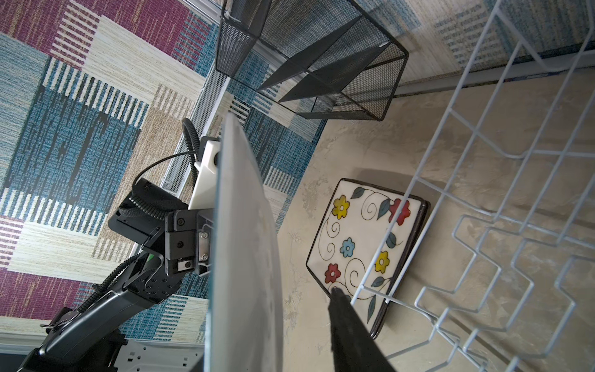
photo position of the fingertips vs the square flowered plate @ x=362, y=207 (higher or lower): lower
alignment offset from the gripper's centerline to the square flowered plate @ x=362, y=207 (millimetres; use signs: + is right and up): 134, -137
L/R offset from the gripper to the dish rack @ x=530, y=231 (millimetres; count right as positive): 270
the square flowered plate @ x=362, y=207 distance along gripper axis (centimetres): 29.4
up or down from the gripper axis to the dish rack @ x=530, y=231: down
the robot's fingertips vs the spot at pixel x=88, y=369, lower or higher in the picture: higher
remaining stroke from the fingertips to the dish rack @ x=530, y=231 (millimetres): 132
